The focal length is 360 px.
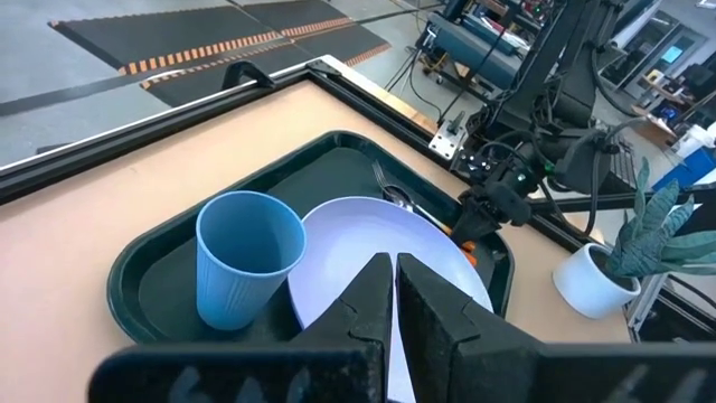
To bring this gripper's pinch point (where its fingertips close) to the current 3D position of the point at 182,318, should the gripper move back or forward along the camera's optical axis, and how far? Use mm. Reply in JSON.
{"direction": "forward", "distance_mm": 218}

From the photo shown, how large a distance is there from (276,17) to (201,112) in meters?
3.57

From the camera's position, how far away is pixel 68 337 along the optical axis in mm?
284

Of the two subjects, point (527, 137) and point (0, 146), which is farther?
point (0, 146)

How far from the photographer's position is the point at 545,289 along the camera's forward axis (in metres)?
0.61

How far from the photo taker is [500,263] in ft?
1.95

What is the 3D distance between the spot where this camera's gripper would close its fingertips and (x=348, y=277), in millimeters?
332

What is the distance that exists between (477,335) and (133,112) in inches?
87.22

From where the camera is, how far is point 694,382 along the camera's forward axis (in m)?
0.04

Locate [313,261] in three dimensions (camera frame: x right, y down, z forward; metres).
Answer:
(-0.055, 0.064, 0.421)

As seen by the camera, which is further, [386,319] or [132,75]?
[132,75]

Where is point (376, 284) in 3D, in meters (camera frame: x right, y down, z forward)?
(0.003, 0.018, 0.082)

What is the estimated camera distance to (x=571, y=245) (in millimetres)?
737

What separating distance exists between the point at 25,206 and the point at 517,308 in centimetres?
61.1

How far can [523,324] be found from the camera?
52.3 cm

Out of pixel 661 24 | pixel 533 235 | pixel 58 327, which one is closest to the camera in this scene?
pixel 58 327

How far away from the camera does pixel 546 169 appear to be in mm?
470

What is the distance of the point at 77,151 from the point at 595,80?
0.67 metres

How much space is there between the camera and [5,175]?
0.34 meters

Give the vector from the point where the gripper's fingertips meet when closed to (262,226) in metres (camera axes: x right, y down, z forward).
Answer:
(-0.098, 0.000, 0.212)

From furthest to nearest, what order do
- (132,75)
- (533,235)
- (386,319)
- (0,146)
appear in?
(132,75)
(0,146)
(533,235)
(386,319)

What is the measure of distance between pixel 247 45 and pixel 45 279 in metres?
2.99

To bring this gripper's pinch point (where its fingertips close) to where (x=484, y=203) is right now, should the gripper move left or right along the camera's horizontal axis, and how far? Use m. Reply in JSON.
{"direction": "right", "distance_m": 0.158}

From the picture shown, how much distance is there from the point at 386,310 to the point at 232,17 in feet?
12.15

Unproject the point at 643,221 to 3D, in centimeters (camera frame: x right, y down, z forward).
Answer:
(43.2, 2.3, 54.8)

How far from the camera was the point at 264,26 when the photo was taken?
3.31 metres

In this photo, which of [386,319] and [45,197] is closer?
[386,319]
